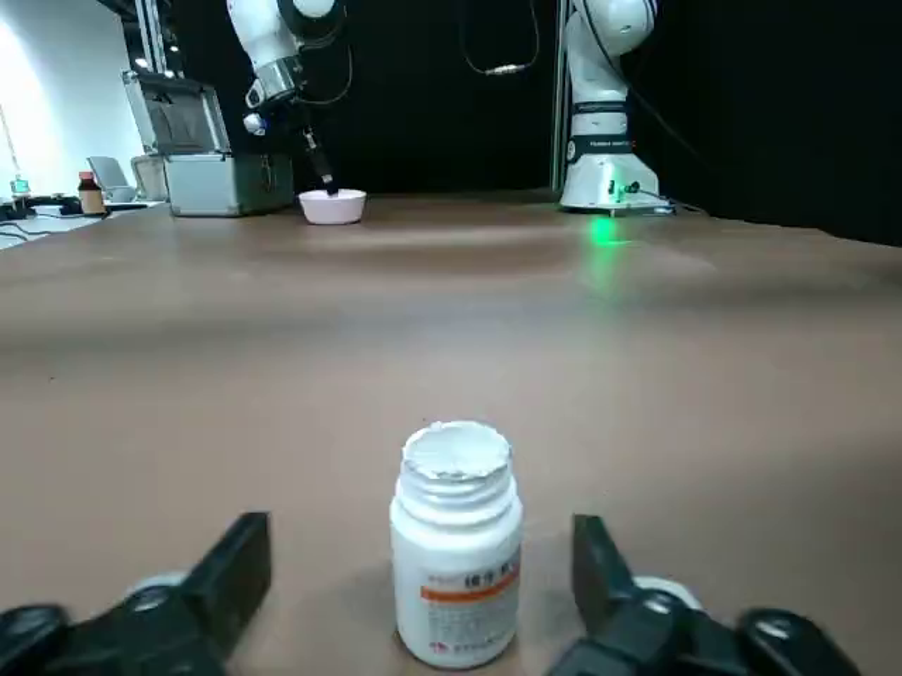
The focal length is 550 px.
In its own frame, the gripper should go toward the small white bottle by 0.9 cm to the right and 1.7 cm up.
